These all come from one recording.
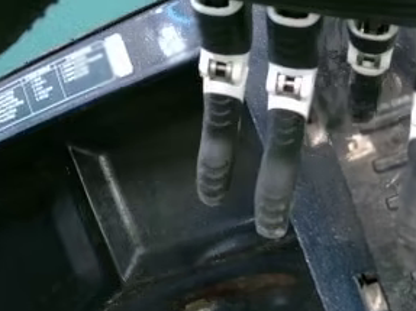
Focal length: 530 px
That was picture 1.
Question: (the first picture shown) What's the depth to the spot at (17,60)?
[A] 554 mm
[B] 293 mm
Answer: [B]

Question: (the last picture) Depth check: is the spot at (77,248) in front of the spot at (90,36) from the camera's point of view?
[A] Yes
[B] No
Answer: [B]

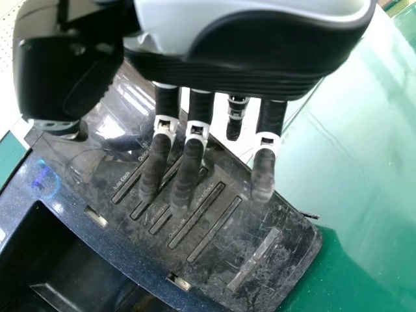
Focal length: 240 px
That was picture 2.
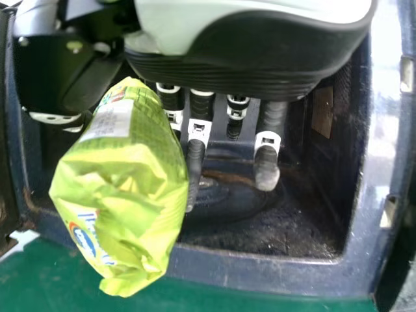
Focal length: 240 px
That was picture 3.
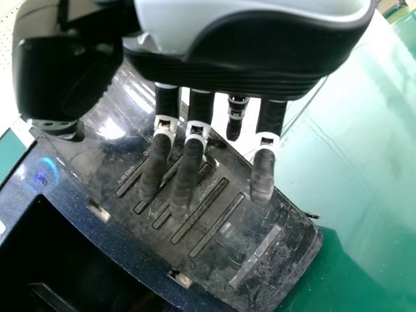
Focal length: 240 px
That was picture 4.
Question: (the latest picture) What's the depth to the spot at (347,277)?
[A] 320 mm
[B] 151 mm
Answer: [B]

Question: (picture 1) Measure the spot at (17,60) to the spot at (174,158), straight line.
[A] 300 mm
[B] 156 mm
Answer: [A]

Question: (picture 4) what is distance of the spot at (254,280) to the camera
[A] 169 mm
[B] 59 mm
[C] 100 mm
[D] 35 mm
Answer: [A]

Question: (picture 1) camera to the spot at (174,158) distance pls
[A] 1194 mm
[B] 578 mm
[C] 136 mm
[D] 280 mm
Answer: [B]

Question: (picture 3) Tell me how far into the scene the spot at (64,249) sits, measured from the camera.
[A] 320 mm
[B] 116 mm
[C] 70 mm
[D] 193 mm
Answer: [D]

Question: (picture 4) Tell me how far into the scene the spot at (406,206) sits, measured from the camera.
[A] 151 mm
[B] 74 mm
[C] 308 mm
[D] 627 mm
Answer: [A]

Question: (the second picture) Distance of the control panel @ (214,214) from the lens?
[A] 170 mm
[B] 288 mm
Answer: [A]

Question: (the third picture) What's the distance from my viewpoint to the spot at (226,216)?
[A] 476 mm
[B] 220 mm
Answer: [B]

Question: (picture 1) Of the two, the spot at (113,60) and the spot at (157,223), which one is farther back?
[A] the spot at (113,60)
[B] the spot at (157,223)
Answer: [B]

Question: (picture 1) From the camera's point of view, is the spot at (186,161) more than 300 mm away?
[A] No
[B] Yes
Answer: [B]

